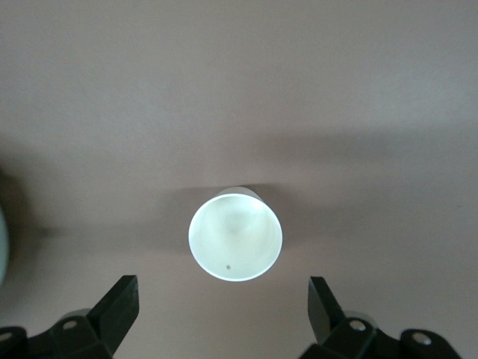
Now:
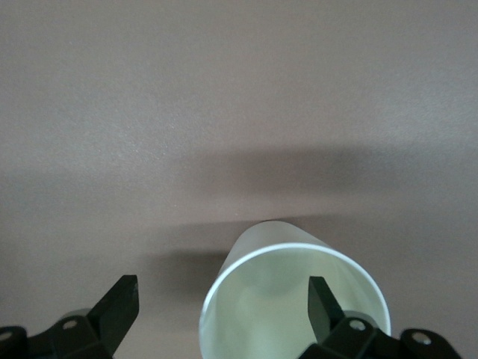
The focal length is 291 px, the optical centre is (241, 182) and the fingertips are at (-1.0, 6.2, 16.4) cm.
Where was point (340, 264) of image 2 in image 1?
[272, 219]
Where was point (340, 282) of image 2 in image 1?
[270, 231]
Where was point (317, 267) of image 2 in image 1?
[259, 218]
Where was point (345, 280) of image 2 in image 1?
[273, 231]
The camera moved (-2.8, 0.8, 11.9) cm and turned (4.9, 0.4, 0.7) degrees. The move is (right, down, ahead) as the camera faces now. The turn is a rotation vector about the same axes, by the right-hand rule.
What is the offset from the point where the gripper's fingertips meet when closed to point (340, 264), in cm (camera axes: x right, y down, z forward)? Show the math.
Same point in image 1: (272, 219)
Lens distortion: small
Without the rotation = (272, 219) rotated by (-4.9, -0.4, -0.7) degrees = (271, 244)
Parallax in x = 271 - 340 = -69 px
Pixels from centre = 271 - 241 = 30 px
Depth = (focal length * move right - pixels from centre * move ahead) / parallax = (291 * (-2.8) - 30 * 11.9) / (-69) = (-814.8 - 357) / (-69) = -1171.8 / (-69) = 17.0 cm
Right of the camera = (x - centre x) * depth / focal length = (340 - 241) * 17.0 / 291 = 5.8 cm
Down from the camera = (y - centre y) * depth / focal length = (264 - 182) * 17.0 / 291 = 4.8 cm
From the fingertips = (right, down, depth) - fingertips = (5.8, 4.8, 17.0) - (-1.0, 6.2, 16.4) = (6.8, -1.4, 0.6) cm
Would the fingertips close on that exact spot? no
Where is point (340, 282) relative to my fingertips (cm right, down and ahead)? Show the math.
Same point in image 1: (270, 231)
Lens distortion: small
Without the rotation = (270, 231) rotated by (-4.9, -0.4, -0.7) degrees = (269, 257)
Parallax in x = 269 - 340 = -71 px
Pixels from centre = 269 - 241 = 28 px
Depth = (focal length * move right - pixels from centre * move ahead) / parallax = (291 * (-2.8) - 28 * 11.9) / (-71) = (-814.8 - 333.2) / (-71) = -1148 / (-71) = 16.2 cm
Right of the camera = (x - centre x) * depth / focal length = (340 - 241) * 16.2 / 291 = 5.5 cm
Down from the camera = (y - centre y) * depth / focal length = (282 - 182) * 16.2 / 291 = 5.6 cm
From the fingertips = (right, down, depth) - fingertips = (5.5, 5.6, 16.2) - (-1.0, 6.2, 16.4) = (6.5, -0.6, -0.2) cm
Would the fingertips close on that exact spot? no
